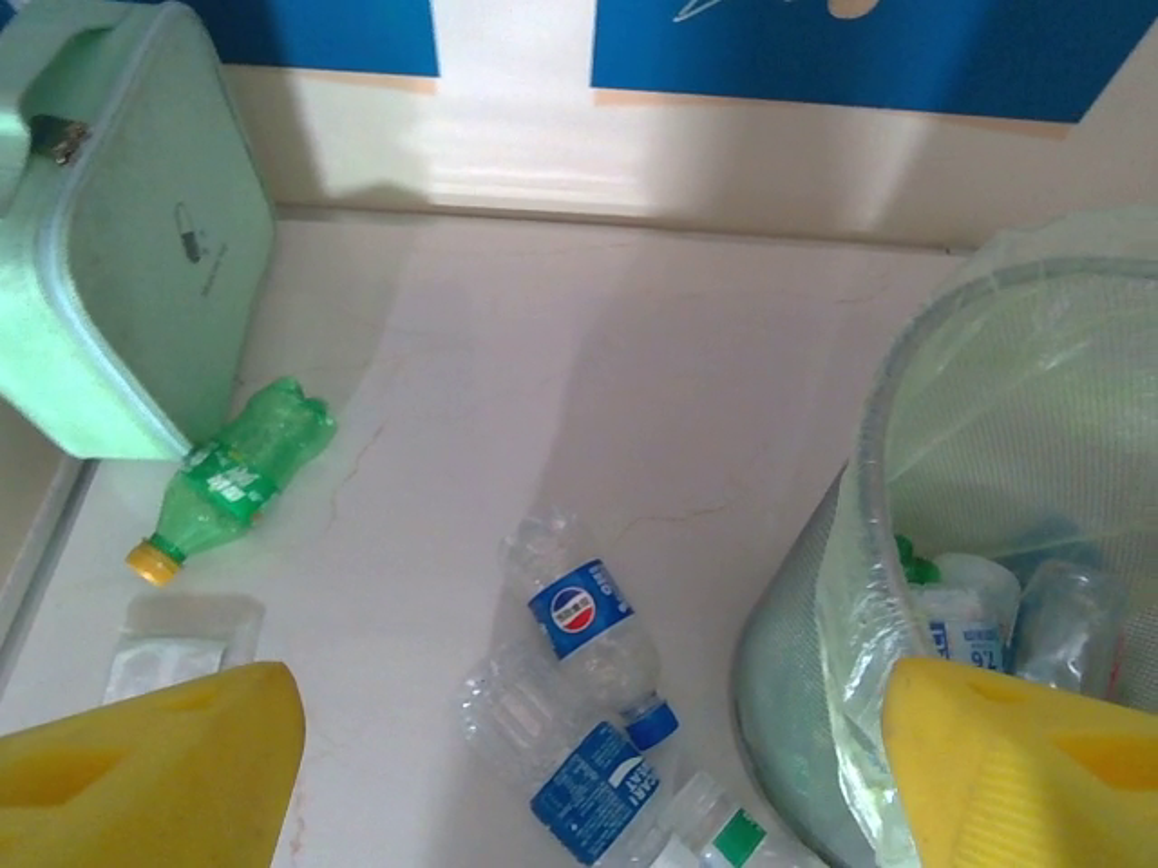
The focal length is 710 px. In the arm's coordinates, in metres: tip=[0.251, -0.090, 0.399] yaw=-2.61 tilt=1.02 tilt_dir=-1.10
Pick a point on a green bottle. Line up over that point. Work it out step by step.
Green bottle: at (227, 480)
Spot straight below the gripper: (536, 842)
Offset right in the image ≈ -0.210 m
Offset up in the image ≈ 0.206 m
Image right, in the arm's axes = (cos(yaw), sin(yaw)) = (cos(-2.61), sin(-2.61)) = (-0.862, -0.507)
Image up, in the arm's axes = (-sin(yaw), cos(yaw)) = (0.507, -0.862)
Move = offset right * image right + offset up * image up = -0.210 * (-0.862, -0.507) + 0.206 * (0.507, -0.862) = (0.285, -0.071) m
New position = tip + move = (0.251, -0.090) + (0.285, -0.071) = (0.536, -0.161) m
Distance to move = sqrt(0.285^2 + (-0.071)^2) = 0.294 m
Lined up before the move (within 0.02 m)? 0.294 >= 0.02, so no
